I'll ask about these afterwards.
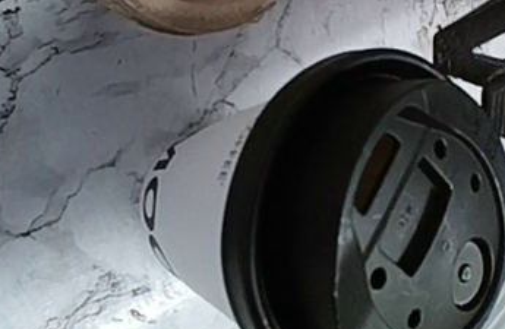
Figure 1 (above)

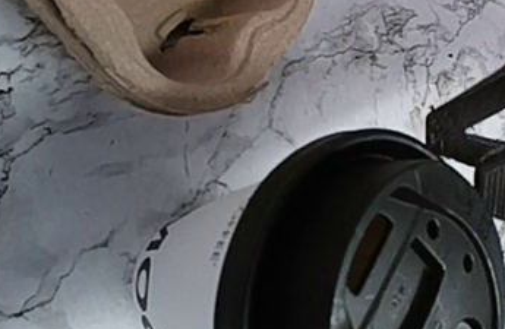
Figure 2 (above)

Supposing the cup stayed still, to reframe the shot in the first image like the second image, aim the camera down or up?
up
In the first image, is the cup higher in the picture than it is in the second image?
yes
